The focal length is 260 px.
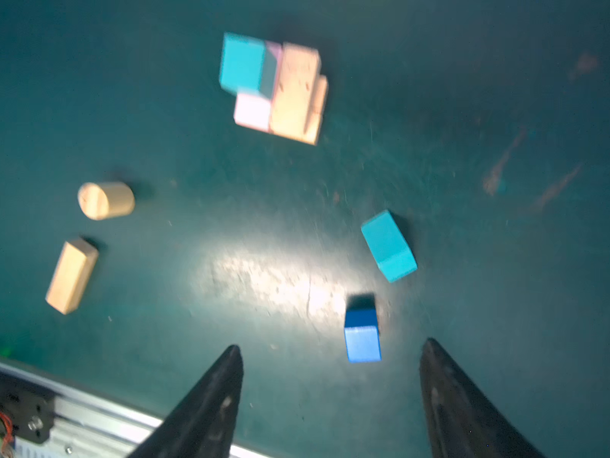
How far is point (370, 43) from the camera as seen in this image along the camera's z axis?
205 mm

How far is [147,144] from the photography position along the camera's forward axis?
26.4 cm

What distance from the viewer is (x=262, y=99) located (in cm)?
20.2

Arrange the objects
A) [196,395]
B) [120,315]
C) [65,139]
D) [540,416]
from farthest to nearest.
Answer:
[120,315], [65,139], [540,416], [196,395]

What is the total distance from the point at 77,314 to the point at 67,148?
0.18 m

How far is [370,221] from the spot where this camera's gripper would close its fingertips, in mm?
158

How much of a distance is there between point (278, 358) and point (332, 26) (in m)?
0.30

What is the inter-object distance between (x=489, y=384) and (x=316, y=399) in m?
0.17

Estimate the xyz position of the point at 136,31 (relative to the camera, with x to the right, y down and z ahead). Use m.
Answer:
(-0.158, -0.174, 0.243)

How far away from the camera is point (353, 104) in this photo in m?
0.22

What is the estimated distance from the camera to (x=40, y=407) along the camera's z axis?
346 mm

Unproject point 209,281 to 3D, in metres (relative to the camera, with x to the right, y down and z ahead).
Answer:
(-0.098, 0.050, 0.282)

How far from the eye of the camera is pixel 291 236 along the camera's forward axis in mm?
255

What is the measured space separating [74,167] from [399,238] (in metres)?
0.34

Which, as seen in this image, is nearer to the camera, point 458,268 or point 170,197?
point 458,268

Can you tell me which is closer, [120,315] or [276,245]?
[276,245]

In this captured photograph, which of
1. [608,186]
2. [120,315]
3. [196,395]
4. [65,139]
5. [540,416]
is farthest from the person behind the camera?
[120,315]

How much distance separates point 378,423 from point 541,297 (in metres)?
0.20

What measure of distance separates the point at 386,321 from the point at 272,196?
159mm

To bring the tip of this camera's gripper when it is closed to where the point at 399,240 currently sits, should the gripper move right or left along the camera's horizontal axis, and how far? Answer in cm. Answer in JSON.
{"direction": "right", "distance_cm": 7.4}

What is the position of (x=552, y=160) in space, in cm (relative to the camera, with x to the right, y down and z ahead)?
(20.7, -5.4, 19.5)

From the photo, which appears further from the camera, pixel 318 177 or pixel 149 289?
pixel 149 289

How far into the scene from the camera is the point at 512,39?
0.601ft

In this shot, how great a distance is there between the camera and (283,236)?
25.6 centimetres

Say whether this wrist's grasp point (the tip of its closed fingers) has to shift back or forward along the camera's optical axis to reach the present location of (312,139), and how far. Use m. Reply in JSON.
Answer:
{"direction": "forward", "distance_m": 0.121}

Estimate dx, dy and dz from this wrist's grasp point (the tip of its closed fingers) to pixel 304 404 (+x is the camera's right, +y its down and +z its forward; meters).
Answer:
(-0.006, 0.132, 0.194)

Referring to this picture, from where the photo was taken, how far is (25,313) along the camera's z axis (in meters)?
0.34
